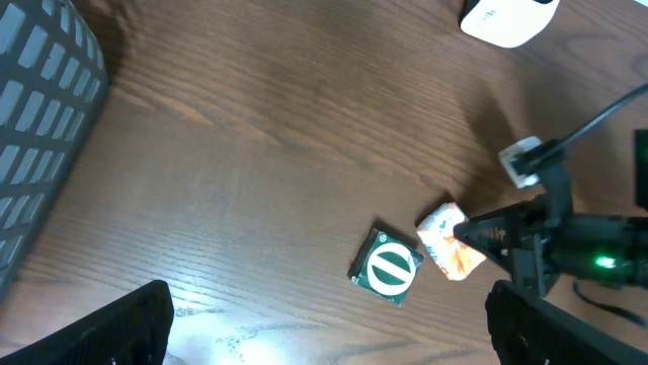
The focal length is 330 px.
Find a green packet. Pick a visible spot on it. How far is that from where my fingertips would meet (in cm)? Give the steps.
Where the fingertips would meet: at (323, 300), depth: about 9.5 cm
Green packet: at (388, 262), depth: about 35.4 cm
Ahead = object depth - fingertip depth = 35.4 - 9.5 = 25.9 cm
Right of the fingertips: about 6.7 cm
Down from the fingertips: about 5.1 cm
Distance = sqrt(ahead^2 + right^2 + down^2) = sqrt(25.9^2 + 6.7^2 + 5.1^2) = 27.2 cm
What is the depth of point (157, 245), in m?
0.326
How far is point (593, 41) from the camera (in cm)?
45.8
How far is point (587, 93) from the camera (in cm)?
45.2
